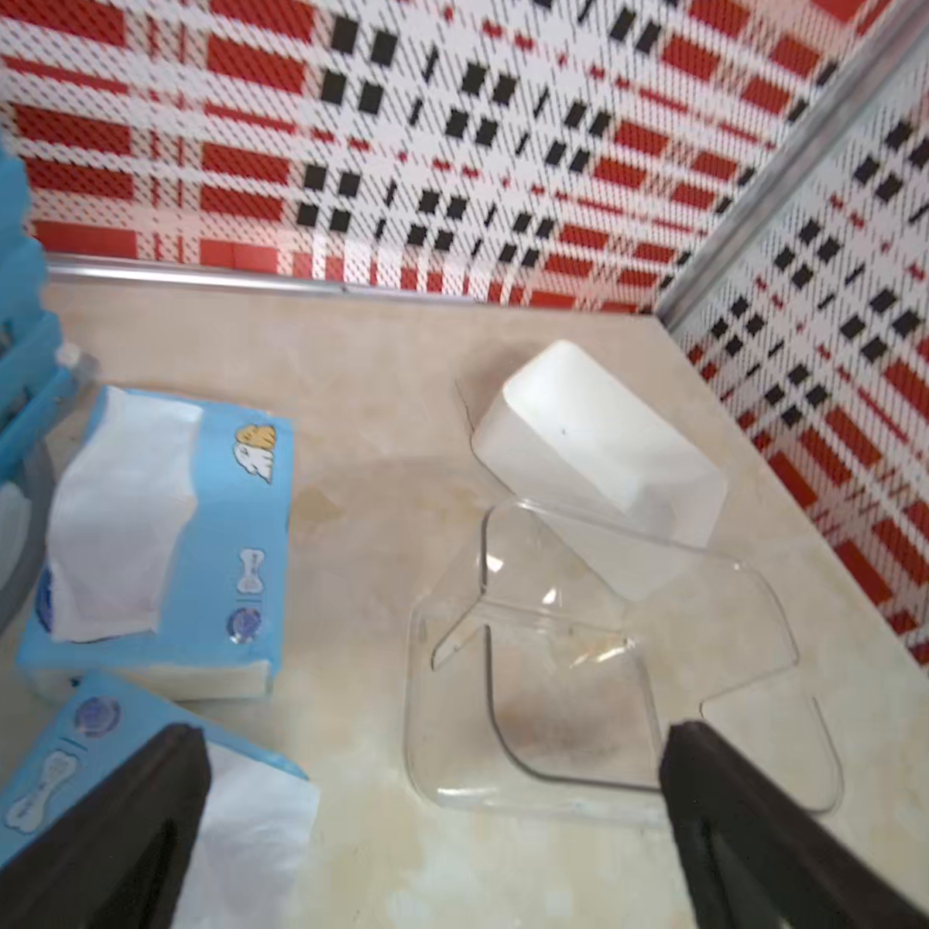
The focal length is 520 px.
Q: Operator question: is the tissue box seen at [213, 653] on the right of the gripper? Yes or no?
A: no
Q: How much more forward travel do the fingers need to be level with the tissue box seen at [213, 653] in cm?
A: ~10.0 centimeters
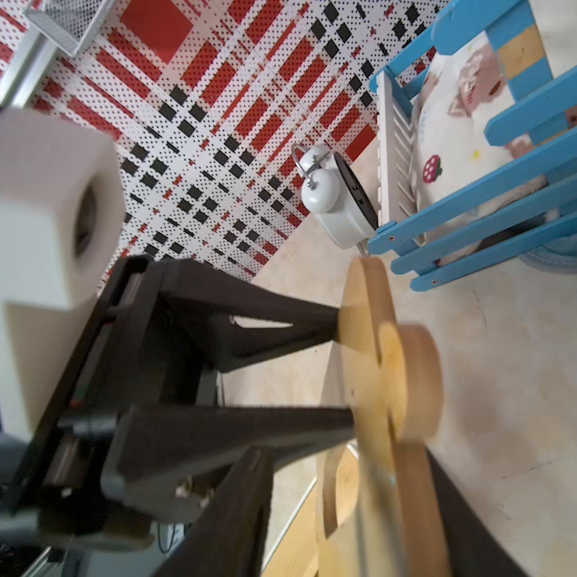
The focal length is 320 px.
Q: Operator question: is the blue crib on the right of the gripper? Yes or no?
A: yes
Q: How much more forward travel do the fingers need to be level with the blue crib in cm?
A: ~16.1 centimeters
